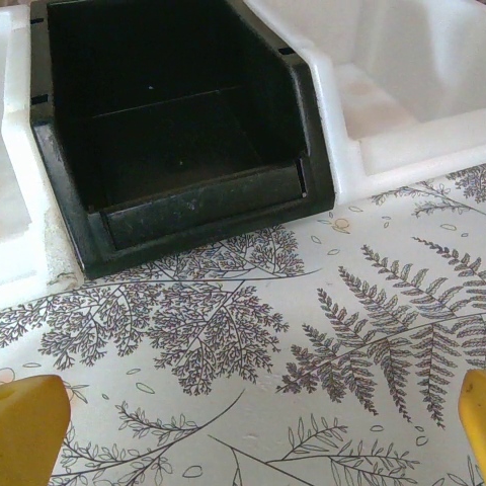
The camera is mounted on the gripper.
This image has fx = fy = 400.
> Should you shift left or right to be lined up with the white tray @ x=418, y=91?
It's right for the white tray @ x=418, y=91.
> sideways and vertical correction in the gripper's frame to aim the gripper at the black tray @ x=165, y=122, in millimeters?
To center the black tray @ x=165, y=122 on the tool axis, the gripper moves 68 millimeters left and 30 millimeters up.
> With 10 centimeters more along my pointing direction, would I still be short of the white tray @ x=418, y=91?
Yes.
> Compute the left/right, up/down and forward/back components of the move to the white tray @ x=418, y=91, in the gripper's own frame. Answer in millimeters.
You'd move 115 millimeters right, 51 millimeters up and 231 millimeters forward.
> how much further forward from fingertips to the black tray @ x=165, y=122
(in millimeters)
229 millimeters in the pointing direction.
